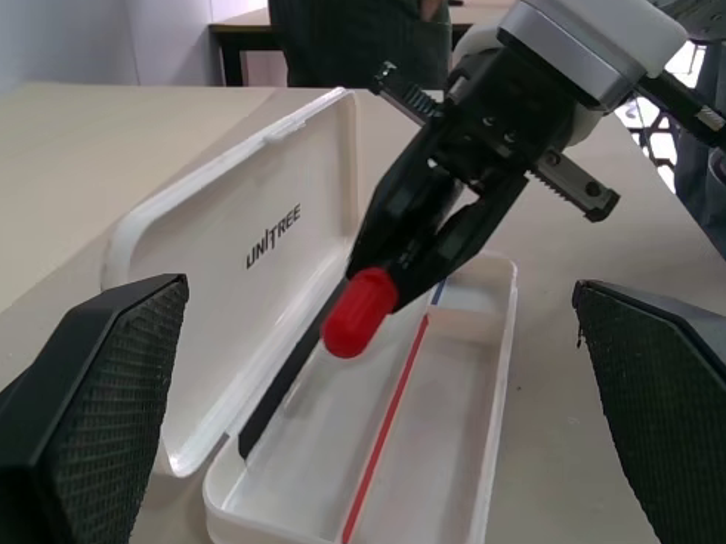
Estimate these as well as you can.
- lens-to-pencil case at (475, 497) distance: 7.3 inches
- est. distance the pencil case at (475, 497) to the point at (21, 278): 11.2 inches
- point-to-point distance the point at (324, 399)–the point at (22, 80): 30.9 inches
- dist the point at (614, 49) to the point at (657, 433): 5.7 inches
- the point at (614, 49) vs the point at (642, 413) nearer camera: the point at (642, 413)
- estimated depth of the point at (21, 278): 13.0 inches
- the point at (22, 80) distance from viewpoint: 30.8 inches
